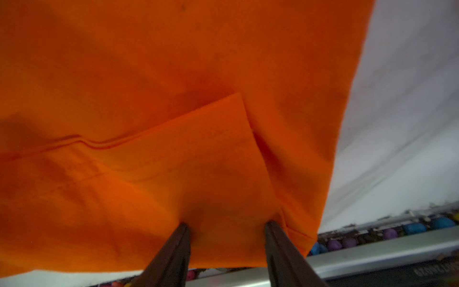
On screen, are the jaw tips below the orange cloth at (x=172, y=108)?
Yes.
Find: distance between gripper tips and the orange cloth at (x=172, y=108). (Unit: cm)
Roughly 7.3 cm.
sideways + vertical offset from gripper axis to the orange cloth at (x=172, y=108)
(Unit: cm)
2.7 cm left, then 6.6 cm up.
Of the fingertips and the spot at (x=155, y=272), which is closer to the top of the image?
The fingertips.
